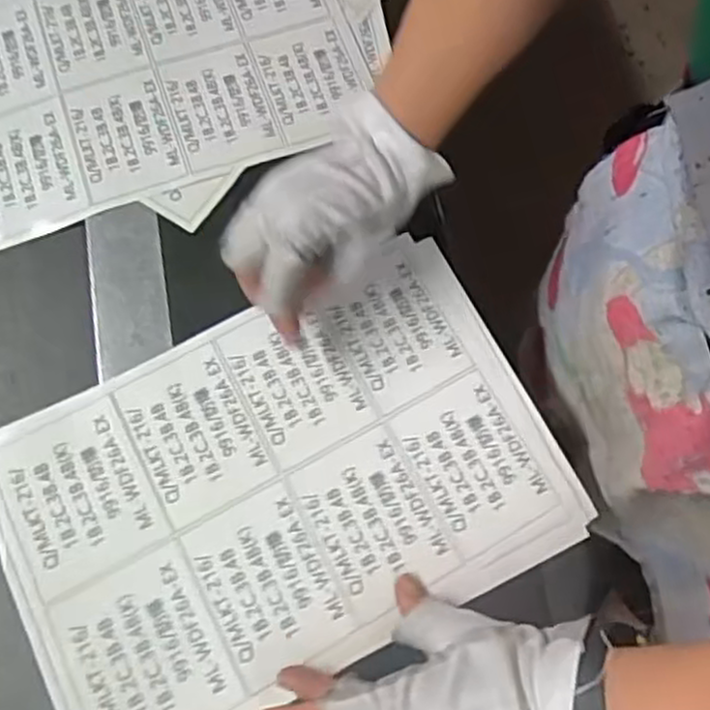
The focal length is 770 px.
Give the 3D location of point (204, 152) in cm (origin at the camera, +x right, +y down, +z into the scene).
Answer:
(-10.6, -14.4, 54.1)

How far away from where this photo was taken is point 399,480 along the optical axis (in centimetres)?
46.8

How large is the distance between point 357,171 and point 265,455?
0.179 m

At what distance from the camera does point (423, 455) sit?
472mm

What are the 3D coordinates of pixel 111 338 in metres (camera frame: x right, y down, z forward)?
(-0.155, -0.012, 0.504)

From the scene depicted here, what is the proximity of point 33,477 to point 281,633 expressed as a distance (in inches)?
6.82

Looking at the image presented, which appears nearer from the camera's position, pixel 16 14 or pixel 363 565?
pixel 363 565

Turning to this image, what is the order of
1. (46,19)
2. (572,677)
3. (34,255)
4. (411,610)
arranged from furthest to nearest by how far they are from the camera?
(46,19) > (34,255) > (411,610) > (572,677)

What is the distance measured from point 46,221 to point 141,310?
9.4 cm

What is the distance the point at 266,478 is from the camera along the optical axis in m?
0.469

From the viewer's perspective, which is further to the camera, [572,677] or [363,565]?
[363,565]

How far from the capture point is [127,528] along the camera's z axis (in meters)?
0.463

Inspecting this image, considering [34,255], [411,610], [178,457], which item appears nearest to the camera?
[411,610]

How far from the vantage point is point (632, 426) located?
0.423m

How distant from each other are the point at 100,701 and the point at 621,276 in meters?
0.361

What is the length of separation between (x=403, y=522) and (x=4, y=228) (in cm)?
33.0

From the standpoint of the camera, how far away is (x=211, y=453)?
475 mm

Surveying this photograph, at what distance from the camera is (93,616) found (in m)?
0.447

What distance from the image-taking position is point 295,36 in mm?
569

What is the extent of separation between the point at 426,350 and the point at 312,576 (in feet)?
0.501

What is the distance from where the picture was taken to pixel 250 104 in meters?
0.549

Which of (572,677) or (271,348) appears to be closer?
(572,677)

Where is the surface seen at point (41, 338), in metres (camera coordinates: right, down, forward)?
(-0.201, -0.012, 0.508)
